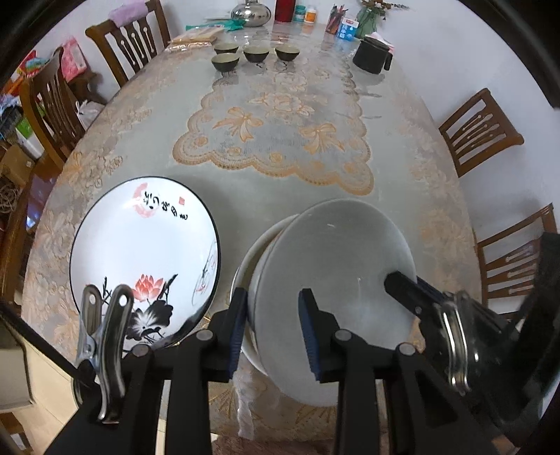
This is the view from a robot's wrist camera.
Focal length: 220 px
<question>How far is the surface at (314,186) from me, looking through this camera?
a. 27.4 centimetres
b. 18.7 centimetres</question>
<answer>a. 27.4 centimetres</answer>
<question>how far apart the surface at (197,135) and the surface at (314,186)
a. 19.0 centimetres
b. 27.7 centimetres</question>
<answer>a. 19.0 centimetres</answer>
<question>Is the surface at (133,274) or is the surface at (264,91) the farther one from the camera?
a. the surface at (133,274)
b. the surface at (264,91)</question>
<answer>b. the surface at (264,91)</answer>
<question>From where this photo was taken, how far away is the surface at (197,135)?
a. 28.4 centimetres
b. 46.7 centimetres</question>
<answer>a. 28.4 centimetres</answer>
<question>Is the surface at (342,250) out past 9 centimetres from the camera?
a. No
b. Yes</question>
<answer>b. Yes</answer>
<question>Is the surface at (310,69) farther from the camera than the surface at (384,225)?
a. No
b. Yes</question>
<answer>b. Yes</answer>
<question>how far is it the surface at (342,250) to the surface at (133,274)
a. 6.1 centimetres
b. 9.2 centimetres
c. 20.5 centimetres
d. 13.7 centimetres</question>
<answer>c. 20.5 centimetres</answer>
